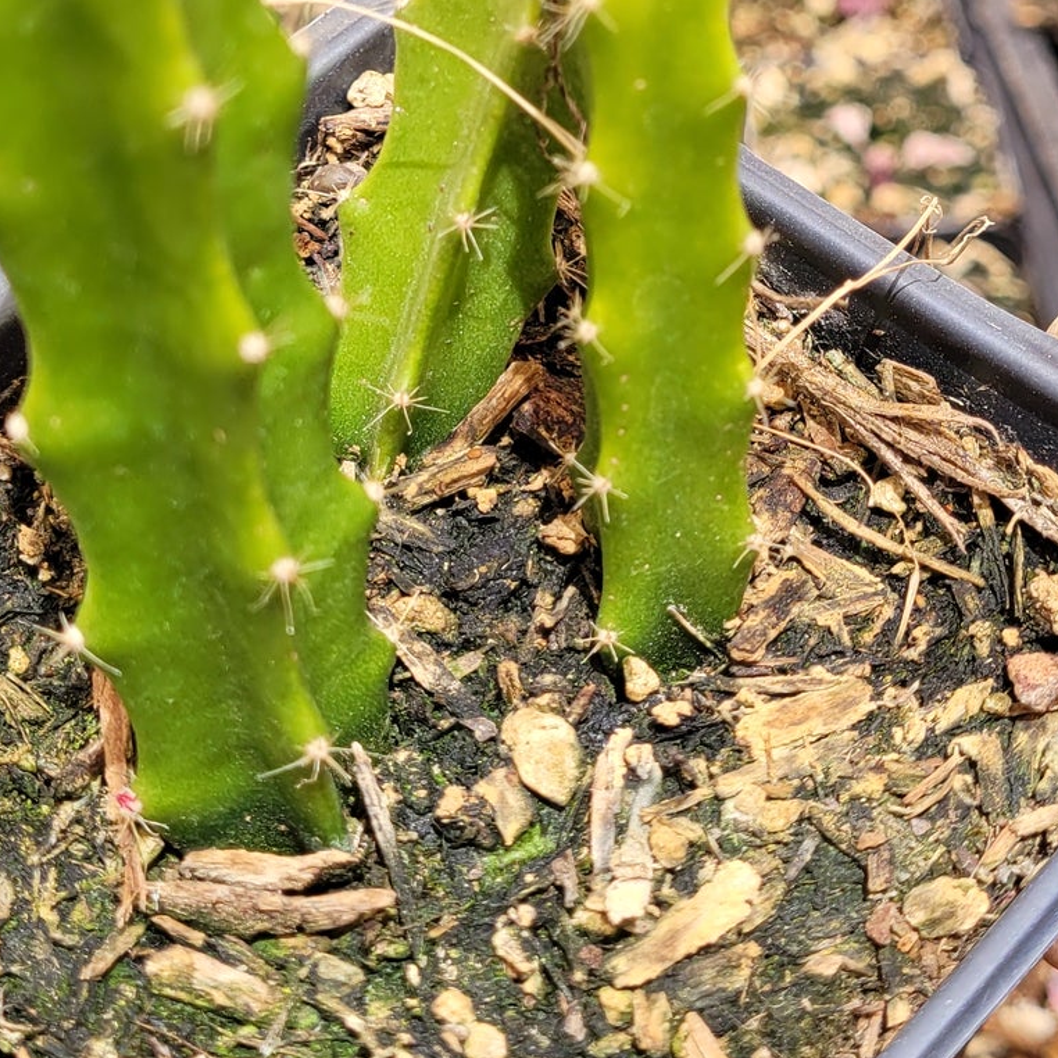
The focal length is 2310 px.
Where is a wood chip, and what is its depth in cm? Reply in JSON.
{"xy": [265, 907], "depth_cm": 15.8}
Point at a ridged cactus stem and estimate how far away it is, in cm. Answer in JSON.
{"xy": [667, 79], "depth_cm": 13.6}
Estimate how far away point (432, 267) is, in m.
0.165
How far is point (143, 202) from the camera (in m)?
0.125
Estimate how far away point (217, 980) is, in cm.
15.6
